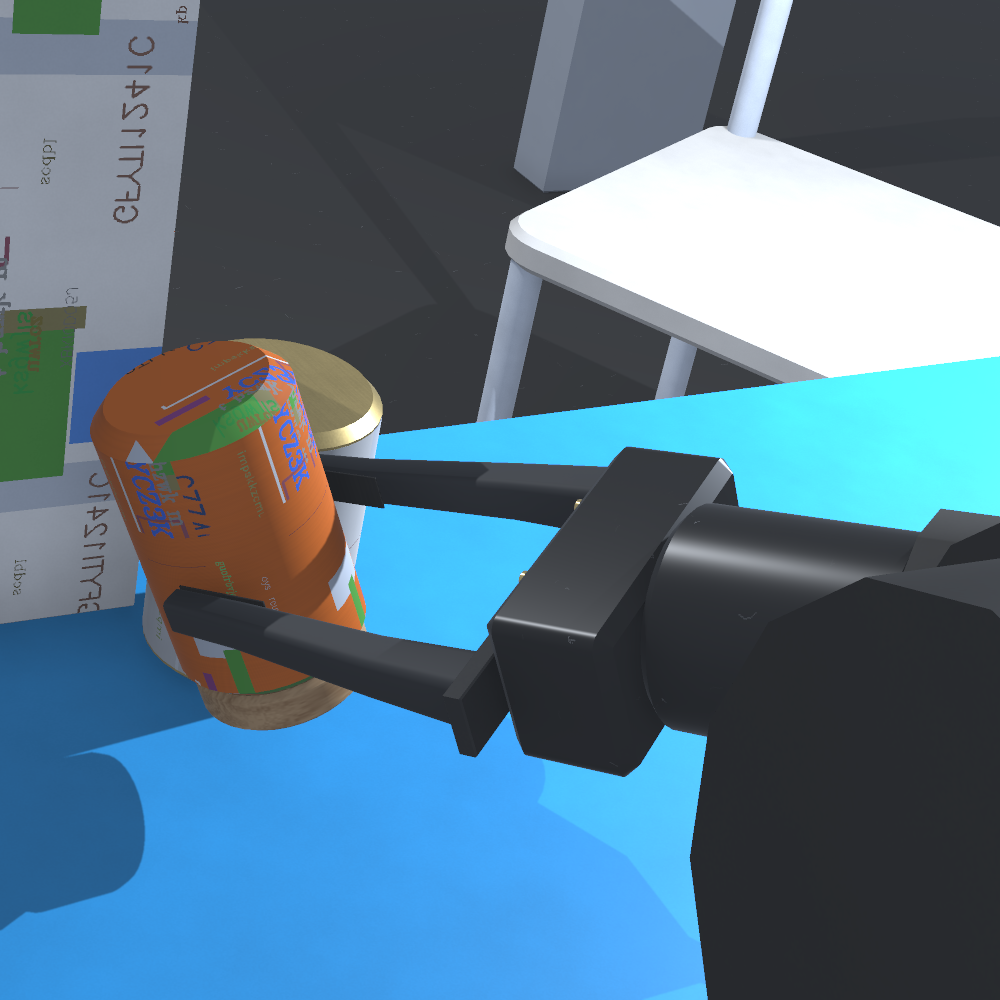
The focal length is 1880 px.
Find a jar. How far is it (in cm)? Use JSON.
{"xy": [230, 513], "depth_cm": 55.4}
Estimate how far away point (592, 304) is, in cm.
248.6
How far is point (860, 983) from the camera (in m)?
0.248
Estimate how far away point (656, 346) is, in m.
2.415
